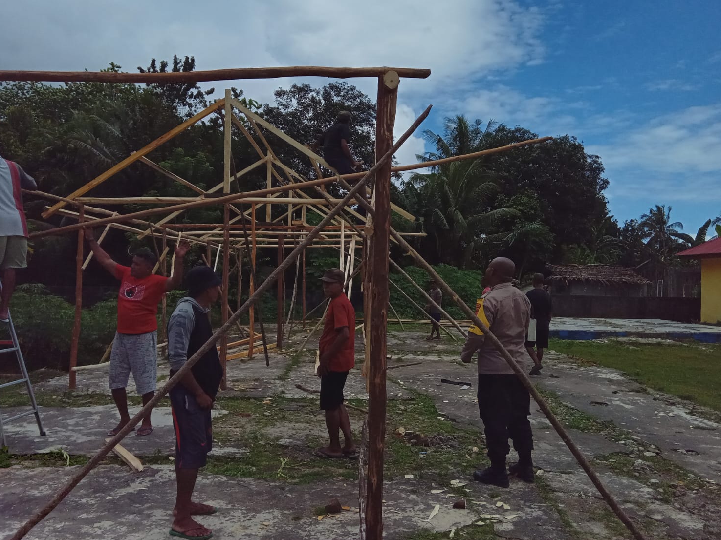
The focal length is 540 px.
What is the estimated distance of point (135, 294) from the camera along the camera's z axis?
15.6 ft

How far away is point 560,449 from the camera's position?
504 centimetres

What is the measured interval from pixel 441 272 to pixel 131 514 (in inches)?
666

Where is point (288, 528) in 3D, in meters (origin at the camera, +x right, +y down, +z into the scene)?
(-0.44, 1.57, 3.29)

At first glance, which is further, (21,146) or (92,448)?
(21,146)

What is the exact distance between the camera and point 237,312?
8.33ft

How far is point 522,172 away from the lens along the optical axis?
2825 centimetres

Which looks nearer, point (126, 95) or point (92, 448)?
point (92, 448)

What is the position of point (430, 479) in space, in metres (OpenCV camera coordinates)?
(0.54, 1.61, 4.18)

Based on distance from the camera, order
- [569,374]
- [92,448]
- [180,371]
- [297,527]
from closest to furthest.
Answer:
[180,371], [297,527], [92,448], [569,374]

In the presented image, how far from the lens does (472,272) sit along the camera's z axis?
2083cm

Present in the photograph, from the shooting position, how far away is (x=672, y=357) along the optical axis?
37.9 feet

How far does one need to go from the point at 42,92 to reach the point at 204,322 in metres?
26.8

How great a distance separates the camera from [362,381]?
771 centimetres

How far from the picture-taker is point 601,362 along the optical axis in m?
10.5

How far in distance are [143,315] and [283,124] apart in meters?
18.0

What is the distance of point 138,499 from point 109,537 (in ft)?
1.74

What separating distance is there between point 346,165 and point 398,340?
750cm

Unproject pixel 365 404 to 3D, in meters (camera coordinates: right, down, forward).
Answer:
(0.06, 1.58, 6.37)

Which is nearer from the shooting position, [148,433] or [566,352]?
[148,433]

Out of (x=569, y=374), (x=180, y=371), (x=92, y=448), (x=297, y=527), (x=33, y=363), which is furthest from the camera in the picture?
(x=33, y=363)

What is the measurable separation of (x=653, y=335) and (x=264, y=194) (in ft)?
46.5

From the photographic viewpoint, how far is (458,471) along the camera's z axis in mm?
4362
